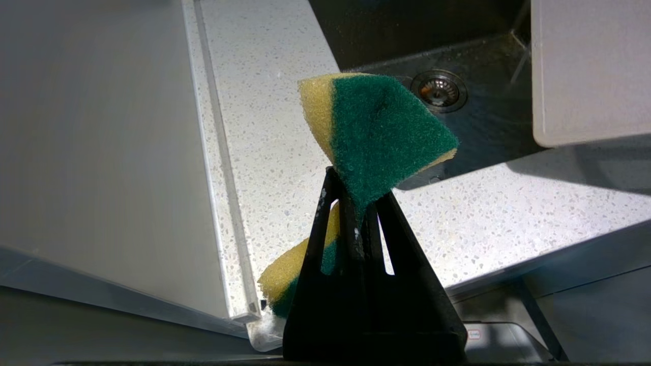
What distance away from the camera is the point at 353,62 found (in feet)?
2.297

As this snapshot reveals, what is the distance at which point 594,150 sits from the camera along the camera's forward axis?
0.343 m
